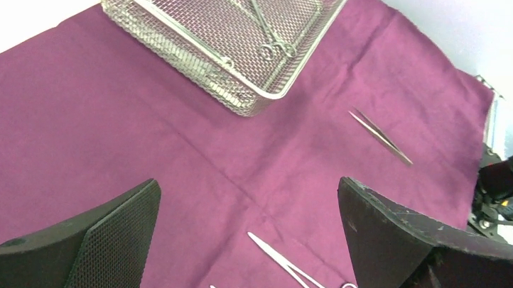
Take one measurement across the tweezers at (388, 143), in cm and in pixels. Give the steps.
Actual size ≈ 10.8 cm
Opposite edges: (362, 119), (411, 165)
Size in pixels = √((411 - 362)² + (165 - 119)²) = 67 px
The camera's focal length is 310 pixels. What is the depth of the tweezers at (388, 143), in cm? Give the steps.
Depth = focal length × actual size / size in pixels = 310 × 10.8 / 67 = 50.0 cm
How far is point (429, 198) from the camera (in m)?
0.480
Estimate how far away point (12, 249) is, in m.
0.064
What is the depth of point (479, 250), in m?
0.064
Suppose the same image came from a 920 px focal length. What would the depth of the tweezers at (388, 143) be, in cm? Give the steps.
Depth = focal length × actual size / size in pixels = 920 × 10.8 / 67 = 148.3 cm
